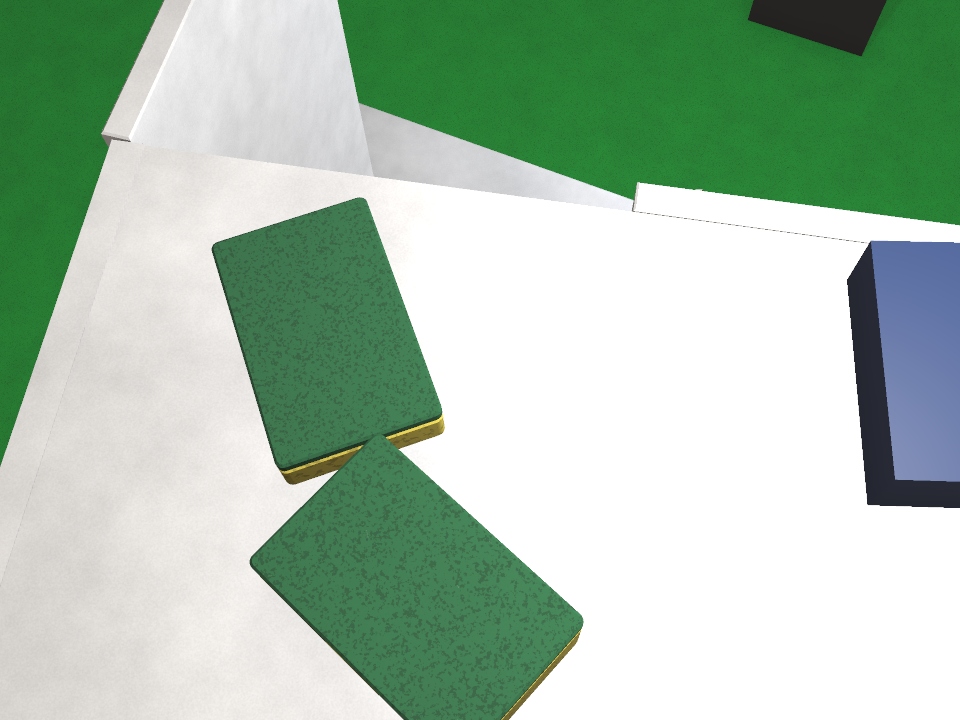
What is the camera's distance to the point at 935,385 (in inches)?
16.23

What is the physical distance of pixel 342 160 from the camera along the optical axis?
0.826 meters

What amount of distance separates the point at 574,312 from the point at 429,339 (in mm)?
59

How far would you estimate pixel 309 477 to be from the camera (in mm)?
435

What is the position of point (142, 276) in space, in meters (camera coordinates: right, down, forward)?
(-0.139, -0.034, 0.475)

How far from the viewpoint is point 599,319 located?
46.2cm

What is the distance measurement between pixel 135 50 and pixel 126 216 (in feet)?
6.264

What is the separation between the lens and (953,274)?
0.429m

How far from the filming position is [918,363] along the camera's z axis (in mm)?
416

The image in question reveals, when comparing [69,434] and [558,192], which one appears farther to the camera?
[558,192]

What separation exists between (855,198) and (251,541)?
1850 millimetres

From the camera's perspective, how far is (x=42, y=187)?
212.7cm

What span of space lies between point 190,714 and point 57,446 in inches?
4.62

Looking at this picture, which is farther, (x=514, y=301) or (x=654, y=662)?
(x=514, y=301)

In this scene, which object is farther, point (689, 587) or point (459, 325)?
point (459, 325)

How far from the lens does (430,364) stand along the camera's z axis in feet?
1.498

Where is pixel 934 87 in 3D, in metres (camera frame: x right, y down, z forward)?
(0.854, -0.512, 2.164)
